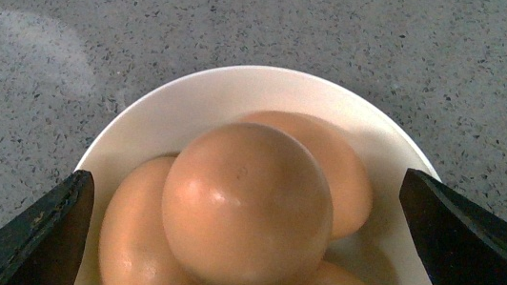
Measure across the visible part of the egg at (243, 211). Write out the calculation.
True size ≈ 3.9 cm
Endpoints: (163, 211), (332, 211)
Size in pixels = 332 - 163 = 169 px
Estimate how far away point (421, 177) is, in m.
0.094
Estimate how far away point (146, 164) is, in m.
0.133
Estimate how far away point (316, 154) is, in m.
0.124
